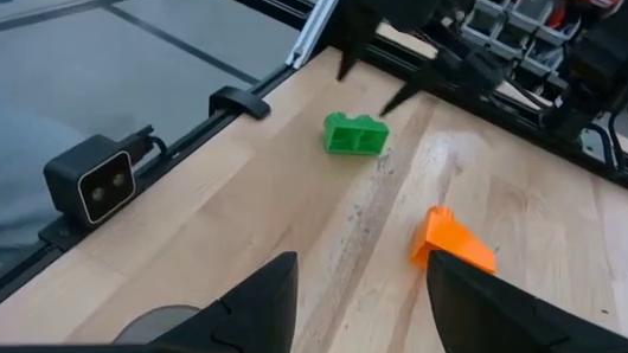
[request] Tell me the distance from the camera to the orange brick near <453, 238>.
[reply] 32.3 centimeters
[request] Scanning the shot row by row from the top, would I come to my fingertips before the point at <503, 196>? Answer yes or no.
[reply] No
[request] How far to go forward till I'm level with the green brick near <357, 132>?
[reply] 30.4 centimeters
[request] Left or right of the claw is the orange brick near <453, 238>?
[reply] Right
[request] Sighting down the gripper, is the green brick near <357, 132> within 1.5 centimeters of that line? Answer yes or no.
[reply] No
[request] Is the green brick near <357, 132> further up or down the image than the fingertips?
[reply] Up
